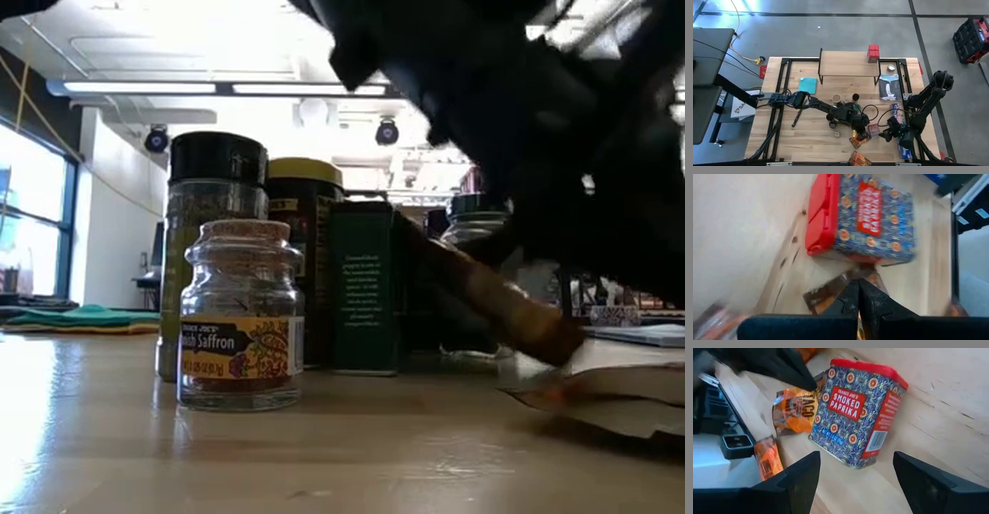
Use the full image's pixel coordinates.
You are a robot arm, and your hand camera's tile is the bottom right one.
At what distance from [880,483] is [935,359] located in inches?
4.90

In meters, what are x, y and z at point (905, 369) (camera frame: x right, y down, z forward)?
(0.058, -0.059, 0.140)

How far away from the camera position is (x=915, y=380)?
0.443ft

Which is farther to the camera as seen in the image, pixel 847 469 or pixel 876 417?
pixel 847 469

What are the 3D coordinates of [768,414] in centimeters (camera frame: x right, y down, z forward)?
(-14.6, -3.4, 28.8)

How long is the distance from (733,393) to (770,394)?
0.616ft

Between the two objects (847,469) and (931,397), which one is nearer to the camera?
(931,397)

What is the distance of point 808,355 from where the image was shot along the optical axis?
0.212 meters

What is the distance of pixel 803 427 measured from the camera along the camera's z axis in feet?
0.704

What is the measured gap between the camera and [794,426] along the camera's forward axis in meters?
0.226

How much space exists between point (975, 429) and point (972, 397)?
2.4 centimetres

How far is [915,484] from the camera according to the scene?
0.258ft

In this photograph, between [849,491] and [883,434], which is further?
[849,491]

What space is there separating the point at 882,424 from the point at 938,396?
5.2 cm

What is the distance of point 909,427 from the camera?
0.453 ft

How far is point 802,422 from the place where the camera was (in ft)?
0.698

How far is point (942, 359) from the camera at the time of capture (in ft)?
0.403

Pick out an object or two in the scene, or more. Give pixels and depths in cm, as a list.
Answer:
- paprika tin [857,413]: 12.1 cm
